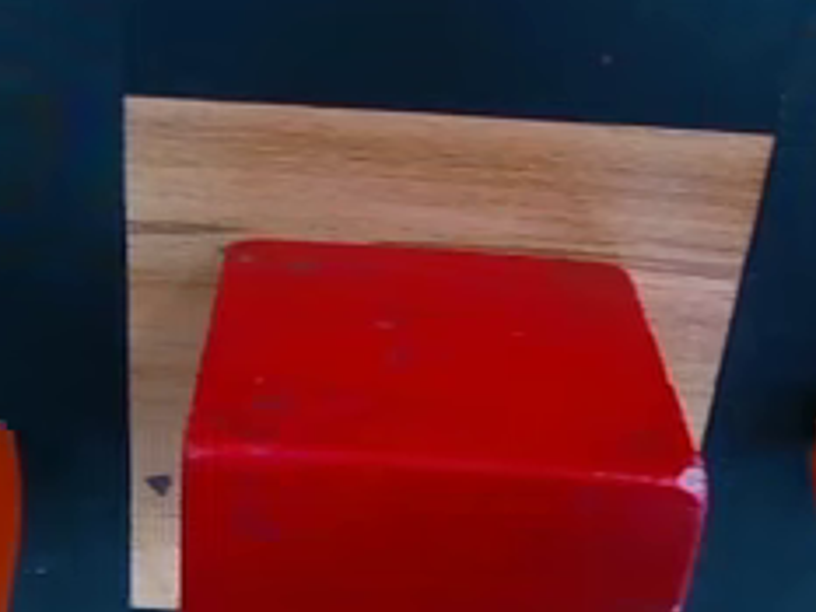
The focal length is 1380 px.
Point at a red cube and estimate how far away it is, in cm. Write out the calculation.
Position in the image: (439, 487)
Opposite edges: (185, 525), (695, 547)
Size in the image = sqrt((695 - 185)**2 + (547 - 525)**2) = 510 px
Actual size ~ 3.9 cm
Distance from the camera = focal length * actual size / size in the image = 1380 * 3.9 / 510 = 10.6 cm
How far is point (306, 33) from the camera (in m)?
0.128
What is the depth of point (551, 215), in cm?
13.7
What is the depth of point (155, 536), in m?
0.157
